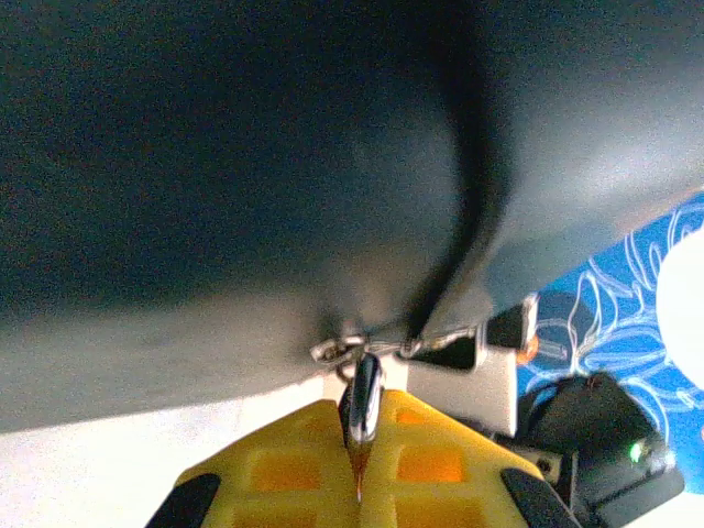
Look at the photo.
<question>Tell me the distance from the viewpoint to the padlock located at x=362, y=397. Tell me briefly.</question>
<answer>About 7.2 centimeters from the camera.</answer>
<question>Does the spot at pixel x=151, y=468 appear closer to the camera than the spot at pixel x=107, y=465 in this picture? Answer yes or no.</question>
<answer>No.</answer>
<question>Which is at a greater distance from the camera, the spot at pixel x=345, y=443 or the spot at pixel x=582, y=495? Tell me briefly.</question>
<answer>The spot at pixel x=582, y=495.</answer>
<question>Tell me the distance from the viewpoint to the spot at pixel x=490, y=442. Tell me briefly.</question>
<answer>It's about 7.1 centimeters away.</answer>
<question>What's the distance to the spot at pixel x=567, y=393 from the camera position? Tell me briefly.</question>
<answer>24.6 centimeters, roughly.</answer>
